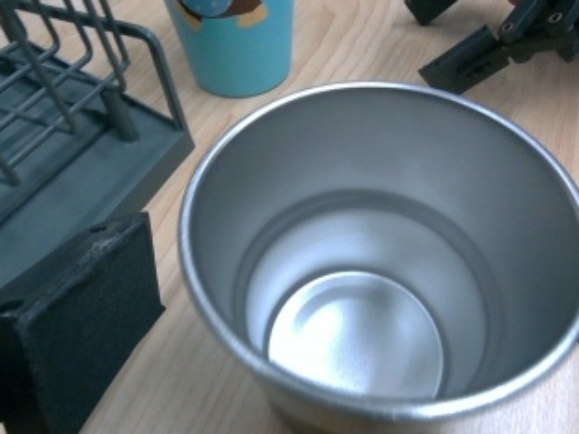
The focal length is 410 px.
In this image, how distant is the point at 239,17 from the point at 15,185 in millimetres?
121

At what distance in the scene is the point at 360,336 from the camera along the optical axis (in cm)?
12.9

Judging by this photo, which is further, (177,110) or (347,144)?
(177,110)

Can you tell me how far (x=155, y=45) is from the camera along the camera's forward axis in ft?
0.551

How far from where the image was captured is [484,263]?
0.364ft

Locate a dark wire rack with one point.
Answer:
(23, 133)

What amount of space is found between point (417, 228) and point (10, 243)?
0.489 ft

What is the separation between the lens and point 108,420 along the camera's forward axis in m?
0.137

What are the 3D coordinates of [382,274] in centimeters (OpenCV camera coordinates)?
(3.1, 1.9, 13.4)

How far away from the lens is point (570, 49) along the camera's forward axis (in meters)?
0.169

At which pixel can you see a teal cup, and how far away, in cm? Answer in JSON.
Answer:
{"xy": [231, 38], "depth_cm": 20.3}

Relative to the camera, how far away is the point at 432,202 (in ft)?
0.396

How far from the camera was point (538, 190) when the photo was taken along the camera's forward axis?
91 millimetres

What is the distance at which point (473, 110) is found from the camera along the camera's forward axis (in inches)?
3.88

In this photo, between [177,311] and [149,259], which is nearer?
[149,259]

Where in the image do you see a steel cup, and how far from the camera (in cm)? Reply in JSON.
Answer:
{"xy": [388, 244], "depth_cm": 12.8}

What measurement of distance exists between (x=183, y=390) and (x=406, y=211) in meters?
0.097

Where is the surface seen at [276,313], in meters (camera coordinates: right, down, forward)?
(-0.004, 0.033, 0.139)

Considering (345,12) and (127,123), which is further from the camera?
(345,12)

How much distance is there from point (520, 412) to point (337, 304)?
7.0cm
